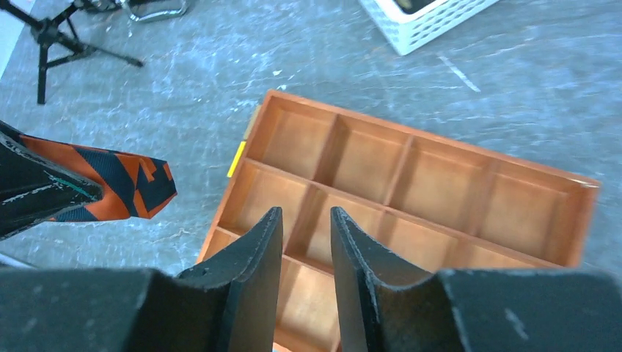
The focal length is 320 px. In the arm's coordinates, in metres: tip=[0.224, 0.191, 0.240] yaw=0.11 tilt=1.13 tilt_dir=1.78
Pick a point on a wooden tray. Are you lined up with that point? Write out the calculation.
Wooden tray: pixel (465, 207)
Going straight down, the gripper lands at: (350, 236)
Error right in the picture ≈ 0.127 m
Error up in the picture ≈ 0.029 m
Picture right, in the arm's axes = (cos(yaw), sin(yaw)) = (cos(0.11), sin(0.11)) = (0.994, 0.110)
Picture up, in the arm's axes = (-sin(yaw), cos(yaw)) = (-0.110, 0.994)
Move = error right × picture right + error up × picture up = 0.127 × (0.994, 0.110) + 0.029 × (-0.110, 0.994) = (0.123, 0.043) m
New position = tip + move = (0.224, 0.191) + (0.123, 0.043) = (0.347, 0.234) m
Distance to move = √(0.123² + 0.043²) = 0.130 m
Lined up (within 0.02 m)? 0.130 ≥ 0.02, so no
